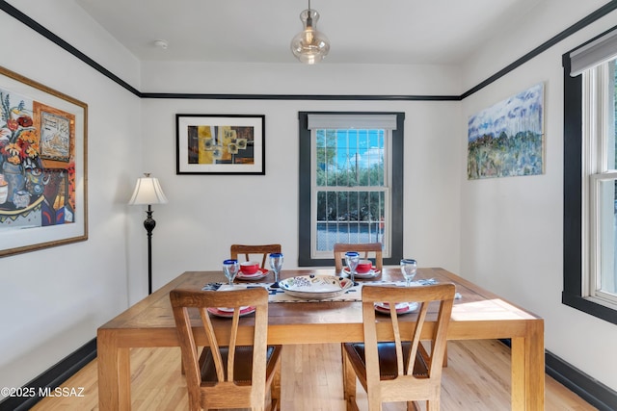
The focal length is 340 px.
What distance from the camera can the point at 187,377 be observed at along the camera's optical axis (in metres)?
1.41

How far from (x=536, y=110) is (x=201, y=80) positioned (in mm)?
3046

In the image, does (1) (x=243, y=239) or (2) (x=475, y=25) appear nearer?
(2) (x=475, y=25)

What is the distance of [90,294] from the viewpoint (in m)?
2.66

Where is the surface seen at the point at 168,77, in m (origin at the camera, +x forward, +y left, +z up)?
(3.50, 1.46, 1.34)

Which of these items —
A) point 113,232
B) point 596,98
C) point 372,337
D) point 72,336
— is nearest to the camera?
point 372,337

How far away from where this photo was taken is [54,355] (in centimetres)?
229

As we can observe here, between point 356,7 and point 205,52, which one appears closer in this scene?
point 356,7

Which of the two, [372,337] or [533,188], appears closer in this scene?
[372,337]

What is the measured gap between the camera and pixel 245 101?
353cm

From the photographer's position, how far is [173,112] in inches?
138

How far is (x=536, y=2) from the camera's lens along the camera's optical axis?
243cm

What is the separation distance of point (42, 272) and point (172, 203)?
146 centimetres

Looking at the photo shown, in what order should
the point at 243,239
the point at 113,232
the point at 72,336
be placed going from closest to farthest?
the point at 72,336, the point at 113,232, the point at 243,239

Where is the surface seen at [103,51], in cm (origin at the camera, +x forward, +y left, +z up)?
(285, 174, 131)

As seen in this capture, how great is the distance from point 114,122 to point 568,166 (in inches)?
141

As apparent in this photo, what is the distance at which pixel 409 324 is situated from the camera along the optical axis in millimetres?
1458

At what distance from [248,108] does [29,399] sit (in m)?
2.87

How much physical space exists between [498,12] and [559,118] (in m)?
0.96

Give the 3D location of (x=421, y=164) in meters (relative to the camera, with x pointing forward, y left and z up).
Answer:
(3.66, -1.23, 0.45)

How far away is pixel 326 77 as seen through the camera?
3562 millimetres

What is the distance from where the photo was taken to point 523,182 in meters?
2.66

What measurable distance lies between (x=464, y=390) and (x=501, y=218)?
148 cm
